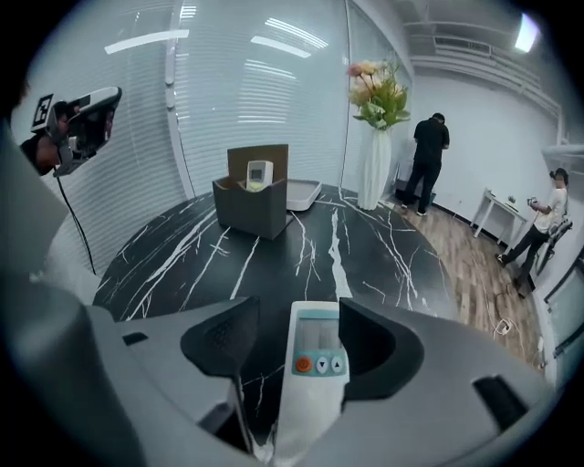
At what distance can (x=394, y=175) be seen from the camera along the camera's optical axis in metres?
2.251

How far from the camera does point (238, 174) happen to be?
11.58 inches

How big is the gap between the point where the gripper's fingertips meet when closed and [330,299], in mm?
87

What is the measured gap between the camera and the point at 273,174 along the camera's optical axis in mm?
256

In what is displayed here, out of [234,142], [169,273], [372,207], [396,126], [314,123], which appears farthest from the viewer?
[396,126]

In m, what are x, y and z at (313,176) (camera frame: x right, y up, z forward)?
(0.134, 0.399, 0.946)

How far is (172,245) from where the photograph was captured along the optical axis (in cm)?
24.9

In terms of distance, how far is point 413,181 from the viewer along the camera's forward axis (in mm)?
1853

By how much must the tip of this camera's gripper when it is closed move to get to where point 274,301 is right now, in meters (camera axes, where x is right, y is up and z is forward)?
(-0.019, -0.036, 0.058)

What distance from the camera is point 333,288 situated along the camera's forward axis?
17.9cm

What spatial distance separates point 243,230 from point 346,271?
0.726ft

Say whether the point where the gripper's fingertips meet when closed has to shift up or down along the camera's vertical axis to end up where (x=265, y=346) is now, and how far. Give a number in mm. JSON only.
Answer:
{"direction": "down", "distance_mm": 68}

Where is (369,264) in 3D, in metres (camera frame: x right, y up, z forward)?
(0.124, -0.055, 0.210)

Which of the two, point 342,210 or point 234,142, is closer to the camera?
point 342,210

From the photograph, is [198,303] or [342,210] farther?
[342,210]

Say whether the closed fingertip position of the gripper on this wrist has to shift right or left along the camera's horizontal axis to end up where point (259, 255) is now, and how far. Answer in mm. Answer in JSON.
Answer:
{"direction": "left", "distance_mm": 54}

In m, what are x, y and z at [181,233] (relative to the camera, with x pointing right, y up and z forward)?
(-0.282, -0.005, 0.286)

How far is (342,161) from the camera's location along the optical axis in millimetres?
1061

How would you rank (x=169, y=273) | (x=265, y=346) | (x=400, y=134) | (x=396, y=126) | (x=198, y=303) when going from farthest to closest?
1. (x=400, y=134)
2. (x=396, y=126)
3. (x=169, y=273)
4. (x=198, y=303)
5. (x=265, y=346)

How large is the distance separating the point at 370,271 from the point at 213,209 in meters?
0.444

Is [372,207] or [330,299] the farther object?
[372,207]

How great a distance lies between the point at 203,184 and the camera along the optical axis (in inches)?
21.63

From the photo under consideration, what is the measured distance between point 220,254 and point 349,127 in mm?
1255

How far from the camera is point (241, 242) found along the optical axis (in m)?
0.262

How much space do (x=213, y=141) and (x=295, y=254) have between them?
60.9 cm

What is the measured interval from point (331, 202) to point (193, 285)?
402 millimetres
